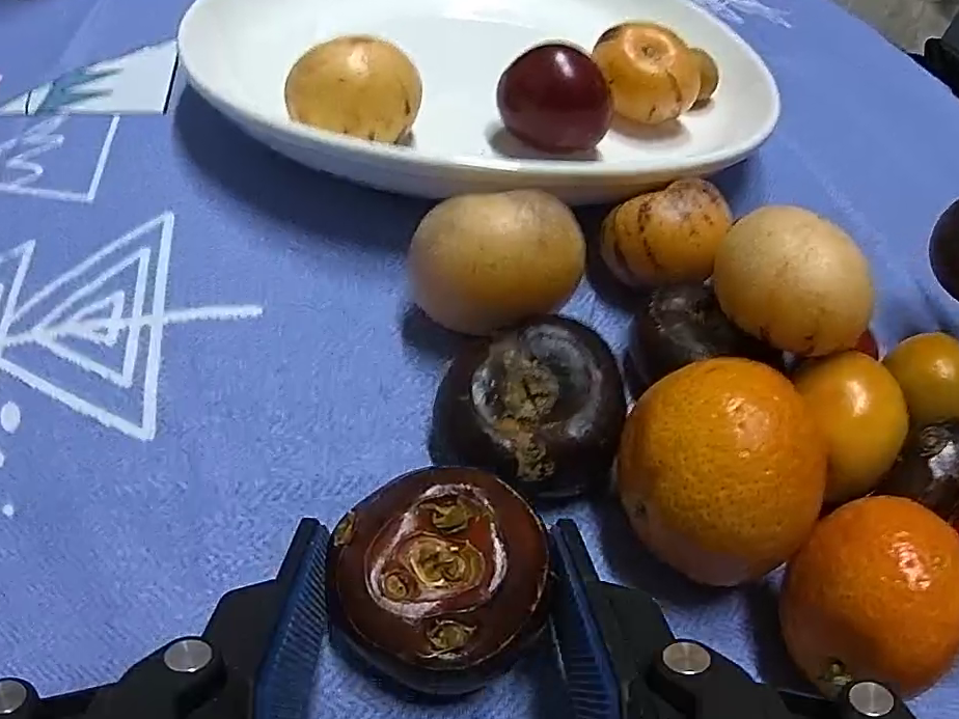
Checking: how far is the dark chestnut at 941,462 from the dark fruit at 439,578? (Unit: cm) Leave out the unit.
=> 12.3
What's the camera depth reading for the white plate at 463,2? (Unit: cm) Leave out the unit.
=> 31.0
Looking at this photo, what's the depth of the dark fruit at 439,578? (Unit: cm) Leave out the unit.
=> 10.5
